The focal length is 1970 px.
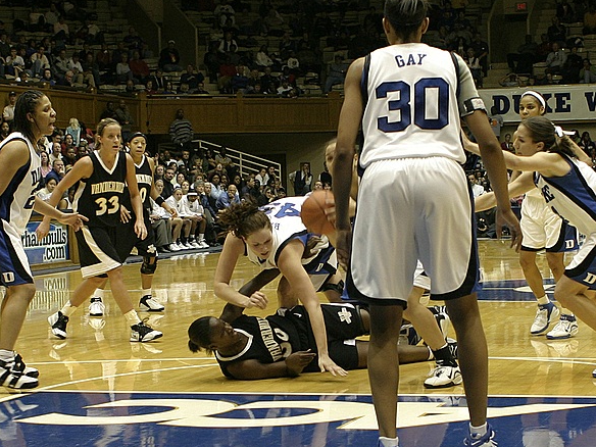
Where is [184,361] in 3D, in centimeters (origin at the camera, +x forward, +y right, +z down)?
(1358, -78, 95)

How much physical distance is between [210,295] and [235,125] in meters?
33.2

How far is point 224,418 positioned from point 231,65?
1879 inches

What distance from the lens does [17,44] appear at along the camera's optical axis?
47.1 metres

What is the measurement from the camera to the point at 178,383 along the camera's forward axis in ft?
39.0

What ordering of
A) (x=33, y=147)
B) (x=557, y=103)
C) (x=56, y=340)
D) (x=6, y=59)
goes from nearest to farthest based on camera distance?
1. (x=33, y=147)
2. (x=56, y=340)
3. (x=6, y=59)
4. (x=557, y=103)

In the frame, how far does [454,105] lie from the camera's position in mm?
7478

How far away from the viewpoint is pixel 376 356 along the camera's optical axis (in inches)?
293

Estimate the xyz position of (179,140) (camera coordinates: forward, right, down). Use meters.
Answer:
(51.42, -3.10, -2.17)

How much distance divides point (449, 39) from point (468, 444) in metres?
51.7

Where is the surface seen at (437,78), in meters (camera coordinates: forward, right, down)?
(7.36, 0.52, -0.54)

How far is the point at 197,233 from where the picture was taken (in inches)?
1669

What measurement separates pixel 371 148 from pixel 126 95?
4472cm

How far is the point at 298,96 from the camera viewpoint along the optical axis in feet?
184

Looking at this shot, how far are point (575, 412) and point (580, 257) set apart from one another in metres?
2.65

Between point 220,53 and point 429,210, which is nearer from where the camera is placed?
point 429,210

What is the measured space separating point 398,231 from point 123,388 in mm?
4654

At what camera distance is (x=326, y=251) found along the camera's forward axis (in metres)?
12.6

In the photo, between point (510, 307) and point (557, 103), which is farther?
point (557, 103)

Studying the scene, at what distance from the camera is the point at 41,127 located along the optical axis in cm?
1229

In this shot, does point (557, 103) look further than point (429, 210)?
Yes

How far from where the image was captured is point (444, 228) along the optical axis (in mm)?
7232

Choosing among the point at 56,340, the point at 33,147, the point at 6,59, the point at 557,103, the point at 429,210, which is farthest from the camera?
the point at 557,103
